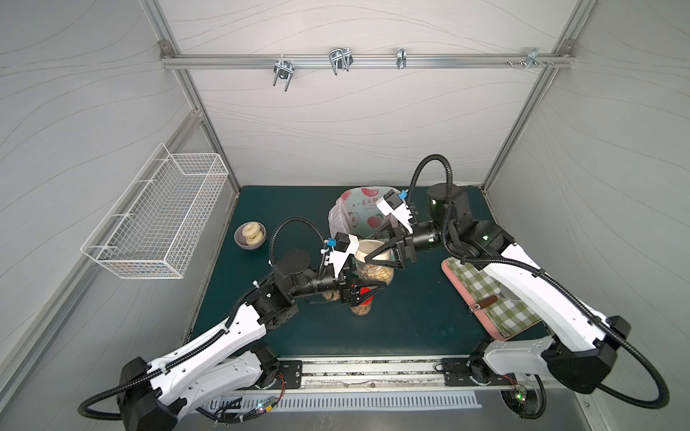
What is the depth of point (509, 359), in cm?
57.6
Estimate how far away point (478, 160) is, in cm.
116.4
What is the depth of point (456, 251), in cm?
49.1
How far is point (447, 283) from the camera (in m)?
0.933
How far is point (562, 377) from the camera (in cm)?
45.1
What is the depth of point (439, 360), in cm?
79.0
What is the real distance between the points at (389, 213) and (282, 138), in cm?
70.6
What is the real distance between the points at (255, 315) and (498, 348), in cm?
55.7
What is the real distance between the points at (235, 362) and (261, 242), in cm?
45.2
